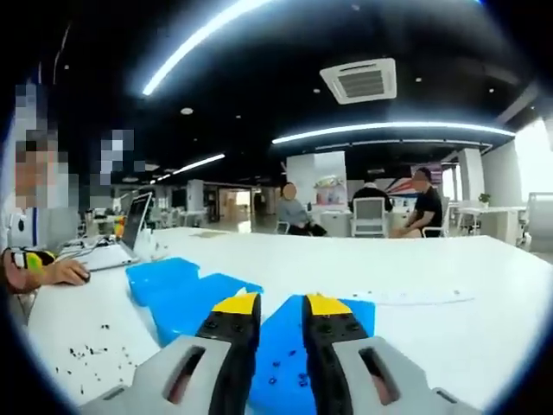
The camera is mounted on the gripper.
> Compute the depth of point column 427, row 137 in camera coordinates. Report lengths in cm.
Point column 427, row 137 sits about 319 cm away.
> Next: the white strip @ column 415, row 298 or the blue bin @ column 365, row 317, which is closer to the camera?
It looks like the blue bin is nearer.
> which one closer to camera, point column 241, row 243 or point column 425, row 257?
The closer one is point column 425, row 257.
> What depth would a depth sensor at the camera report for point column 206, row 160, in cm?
About 468 cm from the camera.
